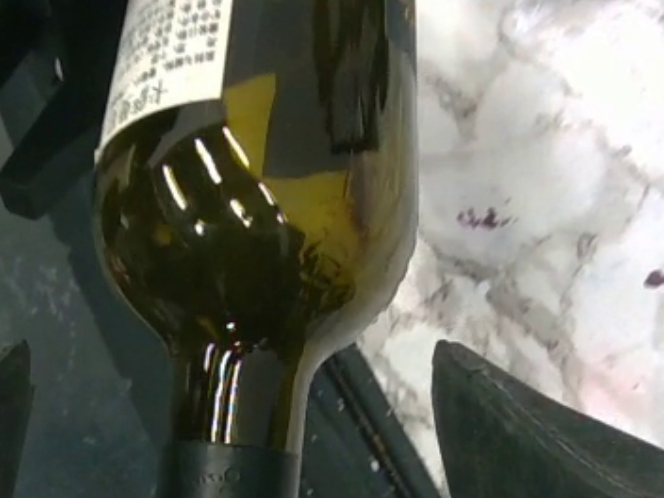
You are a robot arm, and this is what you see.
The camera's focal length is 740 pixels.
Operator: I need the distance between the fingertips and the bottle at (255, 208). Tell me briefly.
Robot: It measures 1.2 inches.
